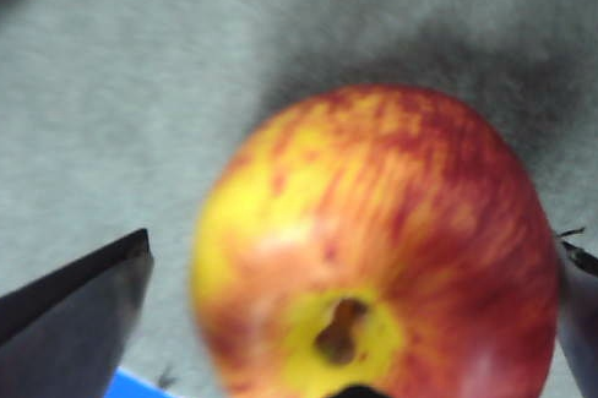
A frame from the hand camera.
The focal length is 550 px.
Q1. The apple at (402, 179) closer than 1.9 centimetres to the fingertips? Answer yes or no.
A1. No.

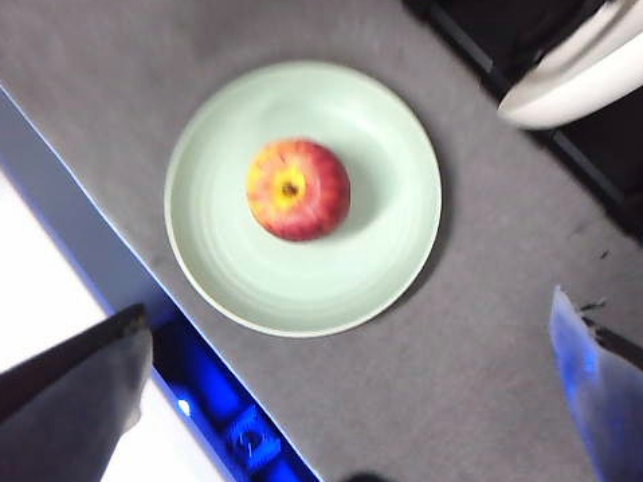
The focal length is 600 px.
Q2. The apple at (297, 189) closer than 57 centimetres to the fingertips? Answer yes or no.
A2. Yes.

